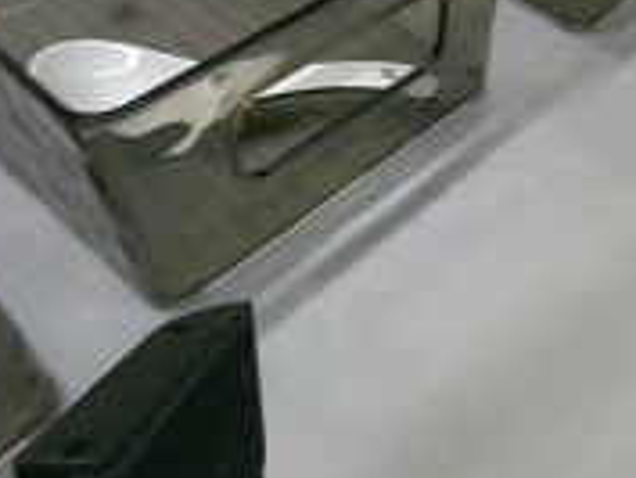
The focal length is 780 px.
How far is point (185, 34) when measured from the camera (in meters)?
0.33

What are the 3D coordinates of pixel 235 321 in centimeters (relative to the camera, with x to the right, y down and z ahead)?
(-0.9, 1.0, 9.5)

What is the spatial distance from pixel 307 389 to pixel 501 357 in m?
0.06

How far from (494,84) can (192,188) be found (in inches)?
5.46

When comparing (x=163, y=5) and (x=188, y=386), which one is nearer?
(x=188, y=386)

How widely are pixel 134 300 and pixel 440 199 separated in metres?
0.10

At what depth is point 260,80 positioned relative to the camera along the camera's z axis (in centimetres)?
20.8

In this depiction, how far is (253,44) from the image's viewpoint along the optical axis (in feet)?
0.66

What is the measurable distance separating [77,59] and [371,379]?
0.15 meters

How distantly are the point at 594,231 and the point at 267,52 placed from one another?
0.12m

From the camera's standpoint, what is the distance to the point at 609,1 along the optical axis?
0.32 meters

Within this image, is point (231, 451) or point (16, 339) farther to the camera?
point (16, 339)

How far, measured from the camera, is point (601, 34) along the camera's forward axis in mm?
316

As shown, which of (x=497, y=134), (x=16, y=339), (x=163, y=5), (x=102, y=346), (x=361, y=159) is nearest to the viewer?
(x=16, y=339)

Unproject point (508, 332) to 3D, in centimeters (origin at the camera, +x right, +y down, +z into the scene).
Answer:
(5.8, 2.8, 23.0)

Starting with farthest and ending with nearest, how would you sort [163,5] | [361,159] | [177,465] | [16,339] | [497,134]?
[163,5] > [497,134] > [361,159] > [16,339] > [177,465]

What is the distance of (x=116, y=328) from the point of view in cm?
24.4

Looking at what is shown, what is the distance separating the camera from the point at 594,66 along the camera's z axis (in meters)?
0.30

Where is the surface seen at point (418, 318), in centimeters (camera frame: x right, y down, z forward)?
(3.1, 2.4, 23.6)

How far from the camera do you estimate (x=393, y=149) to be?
27.3 cm

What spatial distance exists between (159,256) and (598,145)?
6.21 inches

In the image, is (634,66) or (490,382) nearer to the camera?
(490,382)

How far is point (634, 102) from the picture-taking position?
0.29 m
